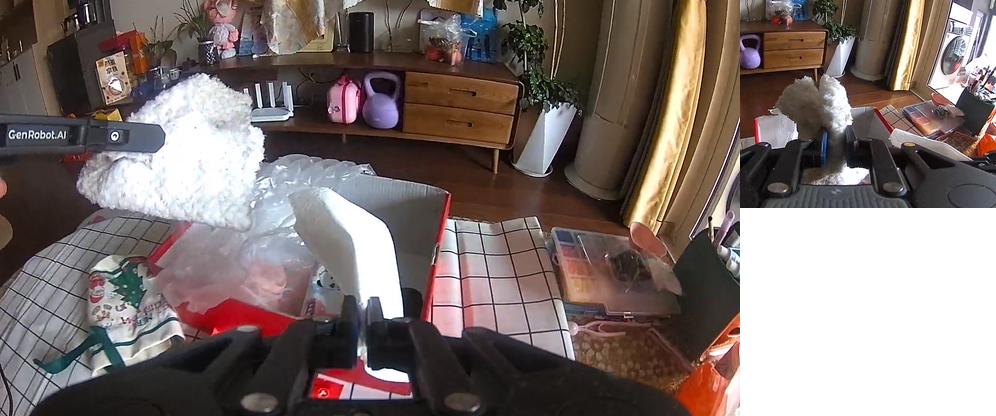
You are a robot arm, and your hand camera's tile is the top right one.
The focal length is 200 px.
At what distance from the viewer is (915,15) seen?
151.6 cm

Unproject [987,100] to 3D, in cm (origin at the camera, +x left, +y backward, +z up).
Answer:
(-40.6, -57.4, -0.2)

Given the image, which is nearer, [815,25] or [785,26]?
[785,26]

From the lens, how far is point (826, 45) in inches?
59.85

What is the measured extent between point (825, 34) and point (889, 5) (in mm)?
624

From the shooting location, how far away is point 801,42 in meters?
1.385

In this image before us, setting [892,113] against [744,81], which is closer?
[892,113]

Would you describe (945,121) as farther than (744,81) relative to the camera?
No

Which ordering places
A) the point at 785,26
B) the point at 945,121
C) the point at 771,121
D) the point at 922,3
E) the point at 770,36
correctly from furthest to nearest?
the point at 922,3 → the point at 785,26 → the point at 770,36 → the point at 945,121 → the point at 771,121

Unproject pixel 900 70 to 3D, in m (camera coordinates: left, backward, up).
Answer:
(-0.289, -1.729, 0.294)

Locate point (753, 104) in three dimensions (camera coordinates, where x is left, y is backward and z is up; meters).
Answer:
(0.803, -1.230, -0.017)

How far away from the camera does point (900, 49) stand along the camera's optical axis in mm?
1644

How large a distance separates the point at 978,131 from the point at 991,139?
0.244 feet

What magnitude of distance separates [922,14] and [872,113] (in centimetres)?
145.8

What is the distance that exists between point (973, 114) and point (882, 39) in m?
1.294

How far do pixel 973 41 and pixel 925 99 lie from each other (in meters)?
1.382

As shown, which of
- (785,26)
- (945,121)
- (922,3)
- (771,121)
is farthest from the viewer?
(922,3)

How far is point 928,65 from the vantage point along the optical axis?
5.945 ft

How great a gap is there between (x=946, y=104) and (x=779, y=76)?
145.0cm

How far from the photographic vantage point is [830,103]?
140mm

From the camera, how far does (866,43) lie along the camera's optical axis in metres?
1.759

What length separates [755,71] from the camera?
1.292m

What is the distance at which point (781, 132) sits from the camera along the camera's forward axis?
1.255 ft
